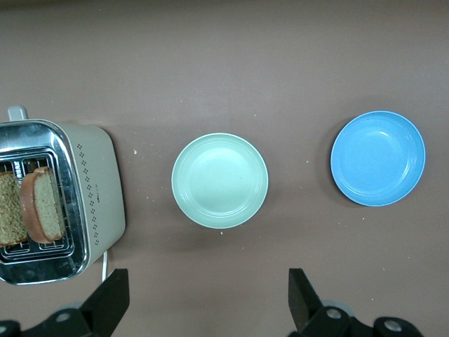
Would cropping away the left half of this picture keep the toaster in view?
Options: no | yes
no

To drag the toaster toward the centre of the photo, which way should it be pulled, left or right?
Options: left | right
right

